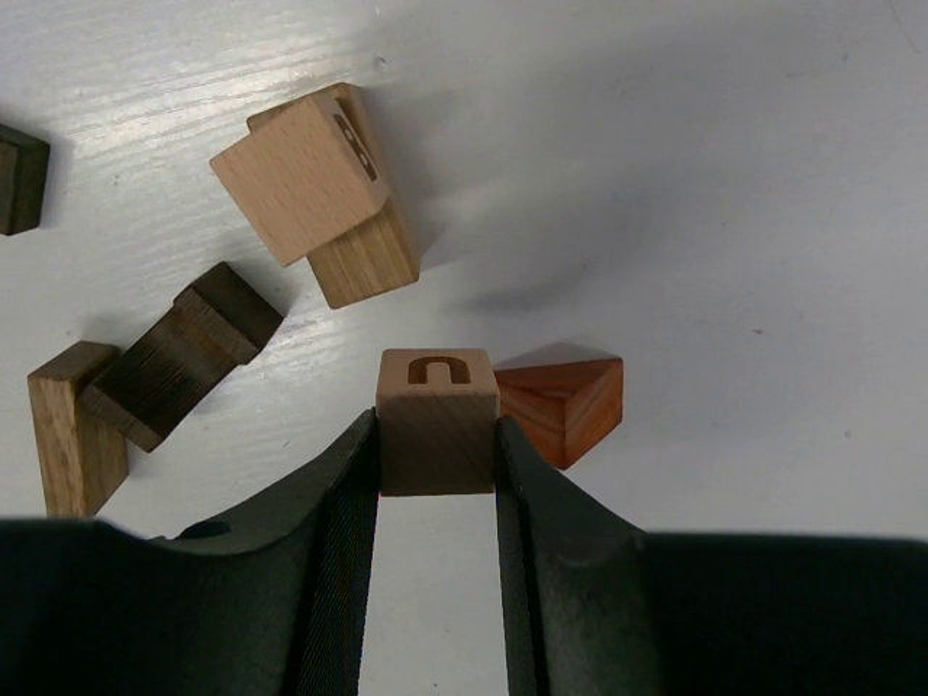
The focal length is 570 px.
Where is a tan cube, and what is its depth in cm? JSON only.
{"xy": [437, 395], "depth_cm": 13.6}
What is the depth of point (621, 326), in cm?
21.5
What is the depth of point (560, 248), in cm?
20.2
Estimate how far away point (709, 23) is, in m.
0.176
